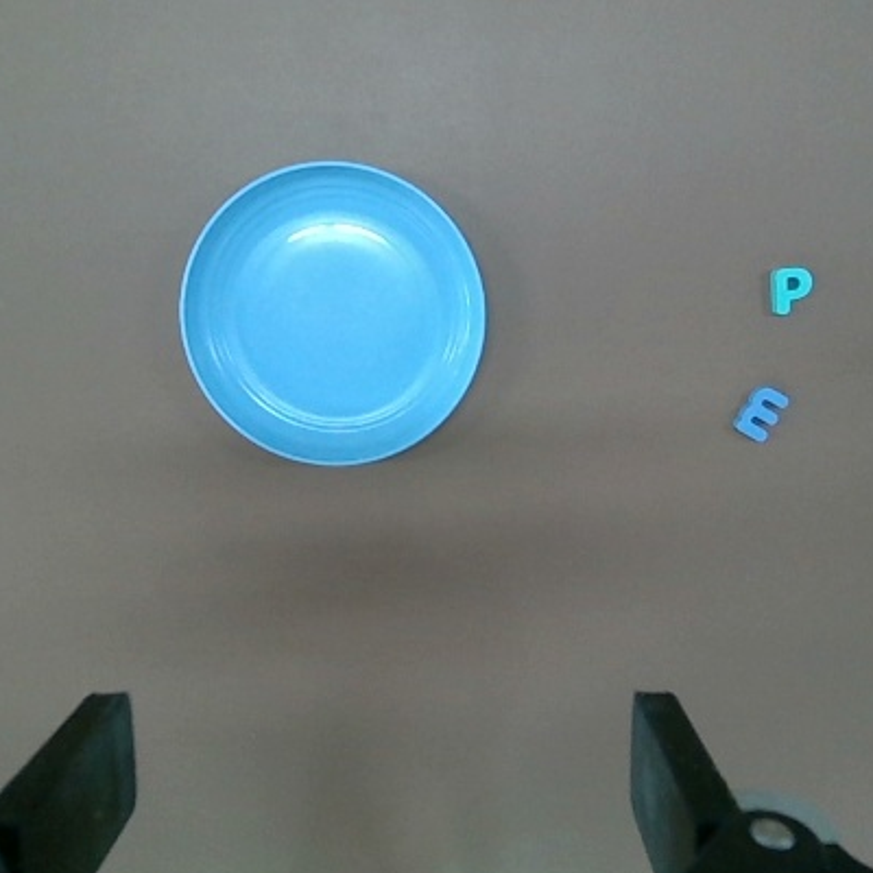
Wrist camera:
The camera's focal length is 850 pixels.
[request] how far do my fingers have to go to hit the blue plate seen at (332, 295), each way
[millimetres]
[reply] 61 mm to the left, 91 mm up and 411 mm forward, gripper frame.
